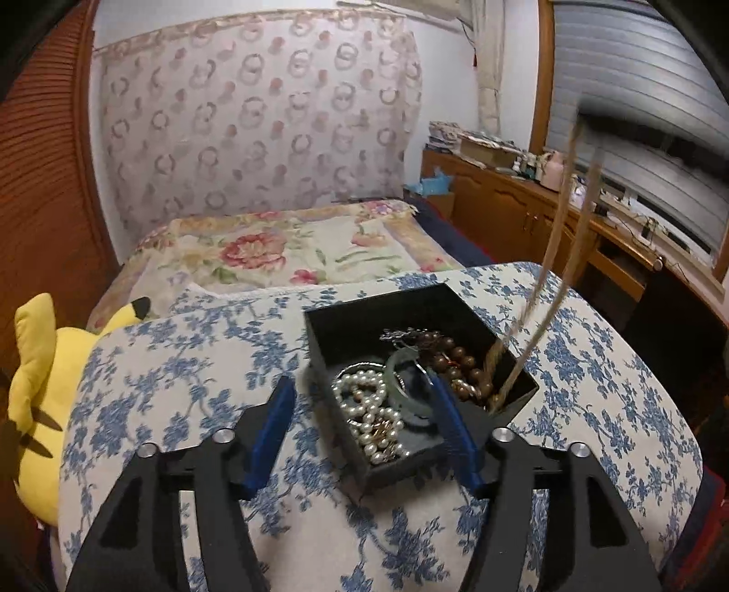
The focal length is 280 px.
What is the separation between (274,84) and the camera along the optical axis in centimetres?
131.2

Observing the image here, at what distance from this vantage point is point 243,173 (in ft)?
5.308

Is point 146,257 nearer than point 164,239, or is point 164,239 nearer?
point 146,257

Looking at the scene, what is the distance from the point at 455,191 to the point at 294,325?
1.847 metres

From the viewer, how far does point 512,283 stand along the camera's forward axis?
14.26 inches

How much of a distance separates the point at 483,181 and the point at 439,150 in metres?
0.583

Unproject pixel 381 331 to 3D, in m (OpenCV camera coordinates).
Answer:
(0.015, 0.018, 0.239)

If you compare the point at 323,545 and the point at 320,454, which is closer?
the point at 323,545

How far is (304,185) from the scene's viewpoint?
1.845 m

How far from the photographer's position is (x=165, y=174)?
53.93 inches

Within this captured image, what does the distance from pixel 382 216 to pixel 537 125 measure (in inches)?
54.22

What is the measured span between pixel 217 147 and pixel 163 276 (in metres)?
1.203

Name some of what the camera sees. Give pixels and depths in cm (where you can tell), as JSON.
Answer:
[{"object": "bead necklace", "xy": [453, 364]}, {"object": "black box", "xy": [346, 328], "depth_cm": 22.3}, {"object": "pearls", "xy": [372, 410], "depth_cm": 18.7}]

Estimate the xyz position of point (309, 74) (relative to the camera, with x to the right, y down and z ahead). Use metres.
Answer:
(-0.361, -1.558, 1.339)

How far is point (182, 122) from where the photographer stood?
121.5cm

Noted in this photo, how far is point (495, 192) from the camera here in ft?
4.688

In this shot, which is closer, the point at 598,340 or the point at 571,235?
the point at 598,340

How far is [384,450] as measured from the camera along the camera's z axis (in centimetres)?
17.6
